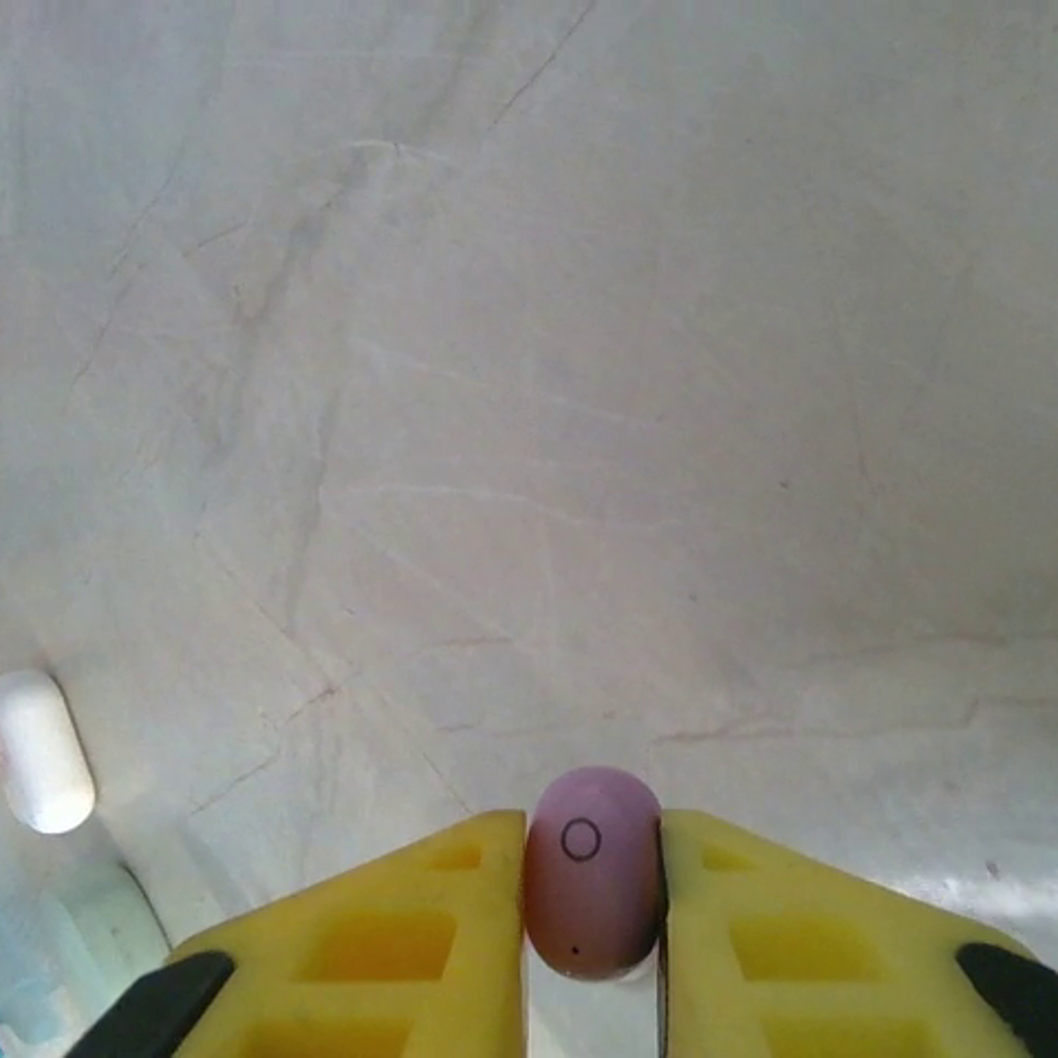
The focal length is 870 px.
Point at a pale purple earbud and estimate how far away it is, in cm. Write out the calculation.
Location: (594, 867)
Endpoints: (594, 768), (594, 979)
Apparent size = 979 - 768 = 211 px
Actual size ~ 2.0 cm
Distance from the camera = focal length * actual size / apparent size = 870 * 2.0 / 211 = 8.2 cm
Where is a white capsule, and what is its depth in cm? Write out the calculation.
Location: (36, 752)
Endpoints: (10, 672), (66, 832)
Apparent size = sqrt((66 - 10)**2 + (832 - 672)**2) = 170 px
Actual size ~ 6.0 cm
Distance from the camera = focal length * actual size / apparent size = 870 * 6.0 / 170 = 30.7 cm
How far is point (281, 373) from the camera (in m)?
0.178
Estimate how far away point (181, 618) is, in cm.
23.5
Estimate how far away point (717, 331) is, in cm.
11.4
